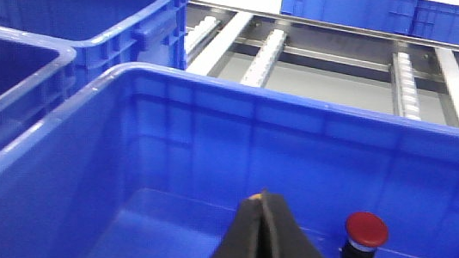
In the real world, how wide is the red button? Best guess: 37 millimetres.
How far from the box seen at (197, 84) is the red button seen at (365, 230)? I get 203 millimetres.
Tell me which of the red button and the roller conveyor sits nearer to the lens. Closer: the red button
